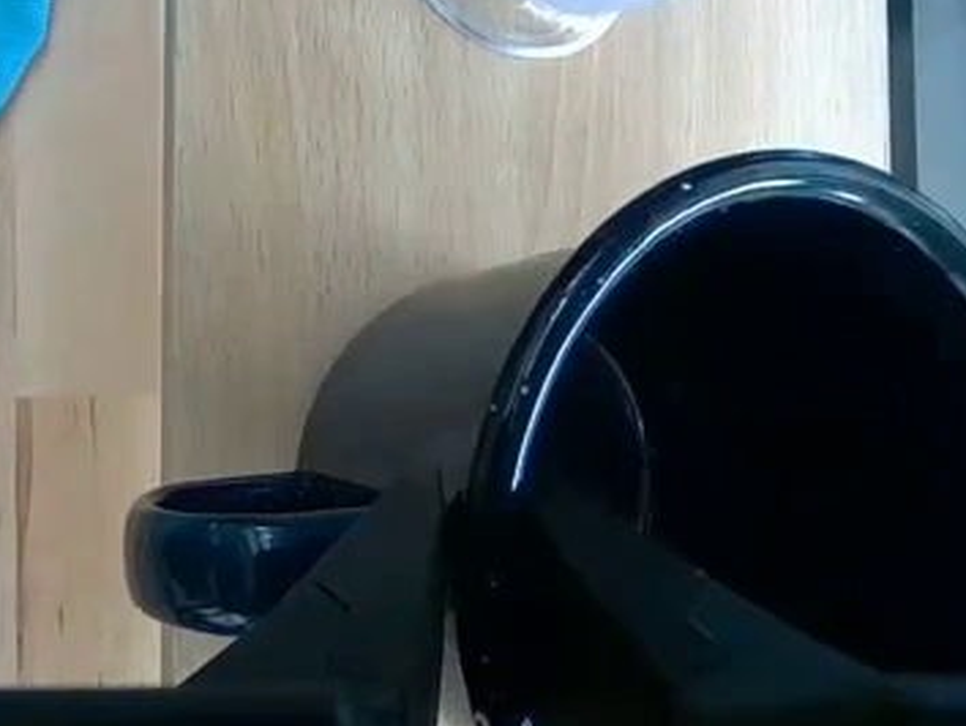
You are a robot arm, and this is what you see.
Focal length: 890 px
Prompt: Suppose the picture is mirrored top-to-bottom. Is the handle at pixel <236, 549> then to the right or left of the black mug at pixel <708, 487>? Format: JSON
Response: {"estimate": "left"}

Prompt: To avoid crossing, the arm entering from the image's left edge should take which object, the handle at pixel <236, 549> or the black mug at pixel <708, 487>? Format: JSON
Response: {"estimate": "the handle"}

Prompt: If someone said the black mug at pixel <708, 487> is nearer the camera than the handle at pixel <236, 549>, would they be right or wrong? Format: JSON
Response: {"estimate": "wrong"}

